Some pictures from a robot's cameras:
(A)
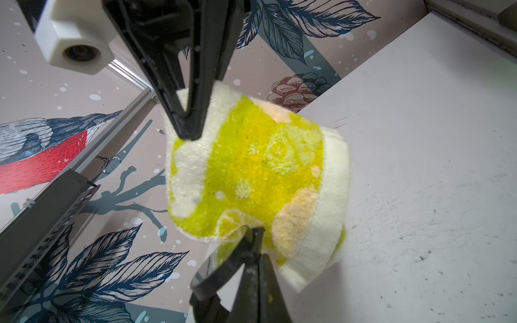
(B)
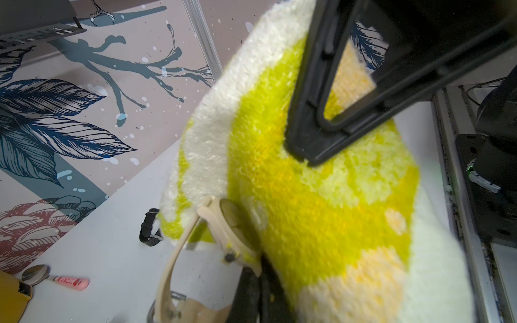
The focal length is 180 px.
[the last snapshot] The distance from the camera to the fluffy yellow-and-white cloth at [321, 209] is 57 millimeters.
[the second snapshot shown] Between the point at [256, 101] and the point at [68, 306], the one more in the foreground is the point at [256, 101].
